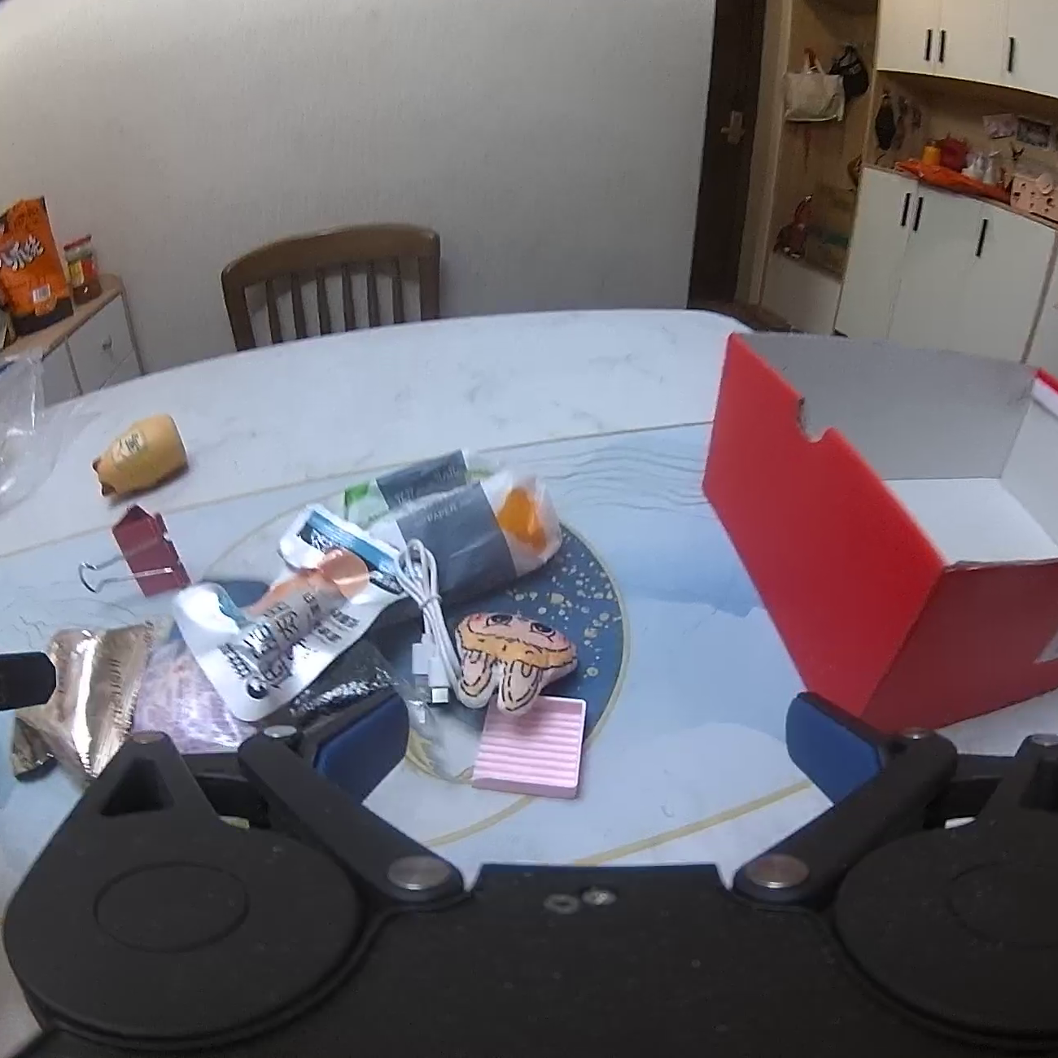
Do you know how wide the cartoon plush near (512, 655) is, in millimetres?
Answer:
49 mm
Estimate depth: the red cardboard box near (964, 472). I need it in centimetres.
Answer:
42.5 cm
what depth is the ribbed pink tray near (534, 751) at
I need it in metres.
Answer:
0.237 m
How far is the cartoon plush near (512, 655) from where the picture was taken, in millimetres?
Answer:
244 mm
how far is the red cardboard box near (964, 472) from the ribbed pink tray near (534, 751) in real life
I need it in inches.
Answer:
15.7 in
